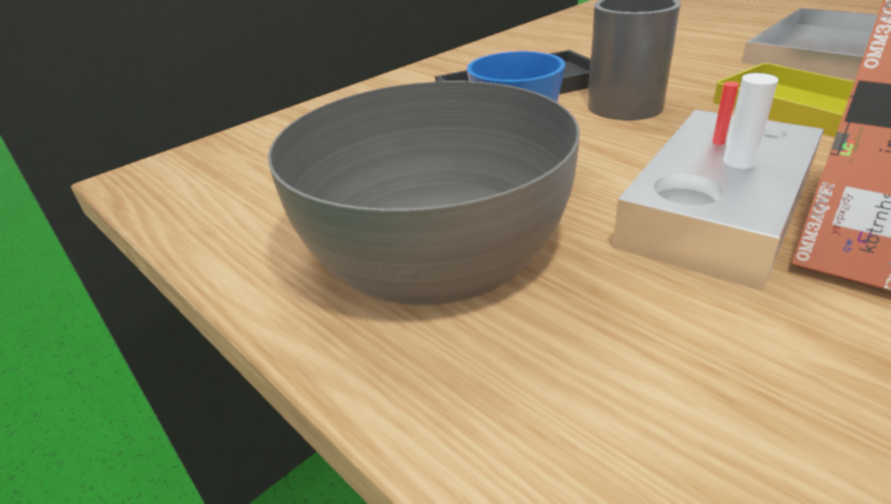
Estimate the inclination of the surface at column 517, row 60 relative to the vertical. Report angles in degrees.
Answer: 9 degrees
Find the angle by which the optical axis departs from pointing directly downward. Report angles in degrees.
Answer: 55 degrees
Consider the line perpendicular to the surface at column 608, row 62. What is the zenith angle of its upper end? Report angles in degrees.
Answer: 90 degrees
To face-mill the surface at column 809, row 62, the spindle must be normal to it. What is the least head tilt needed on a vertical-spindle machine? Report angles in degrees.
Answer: 90 degrees
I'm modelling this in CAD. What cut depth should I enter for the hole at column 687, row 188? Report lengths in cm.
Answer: 1.0 centimetres
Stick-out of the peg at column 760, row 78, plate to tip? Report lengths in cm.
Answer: 5.3 centimetres
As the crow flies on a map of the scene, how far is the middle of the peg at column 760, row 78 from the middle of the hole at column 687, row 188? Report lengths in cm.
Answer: 5.2 centimetres
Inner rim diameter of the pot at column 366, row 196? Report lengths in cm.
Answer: 17.4 centimetres
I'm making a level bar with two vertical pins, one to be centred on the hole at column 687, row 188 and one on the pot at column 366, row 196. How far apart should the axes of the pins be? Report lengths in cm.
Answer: 15.3 centimetres
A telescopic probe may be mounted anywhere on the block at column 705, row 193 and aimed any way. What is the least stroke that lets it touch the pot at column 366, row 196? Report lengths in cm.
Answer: 2.8 centimetres
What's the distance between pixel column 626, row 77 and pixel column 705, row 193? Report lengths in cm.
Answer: 18.1 centimetres
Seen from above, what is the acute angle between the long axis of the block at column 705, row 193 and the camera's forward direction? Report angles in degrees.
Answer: 38 degrees
